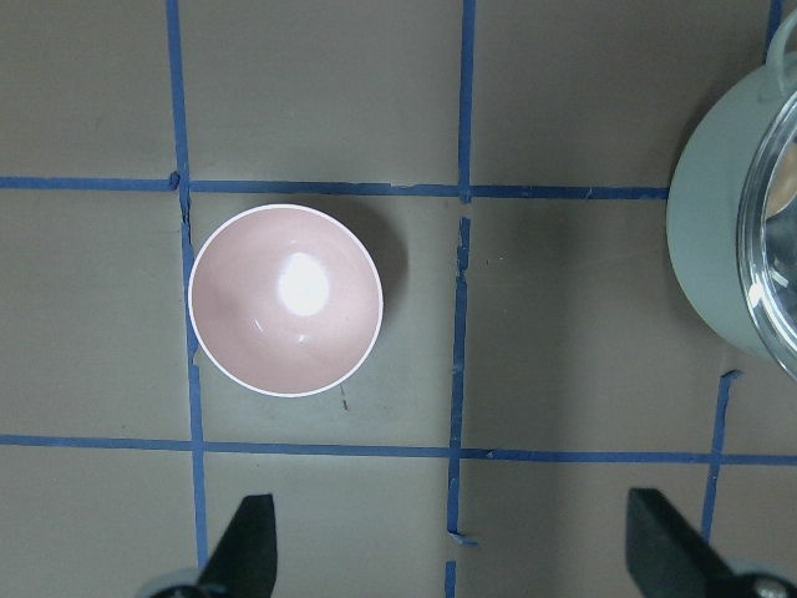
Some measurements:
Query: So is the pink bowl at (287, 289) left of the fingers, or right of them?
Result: left
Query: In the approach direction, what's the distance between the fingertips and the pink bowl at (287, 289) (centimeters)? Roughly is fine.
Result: 36
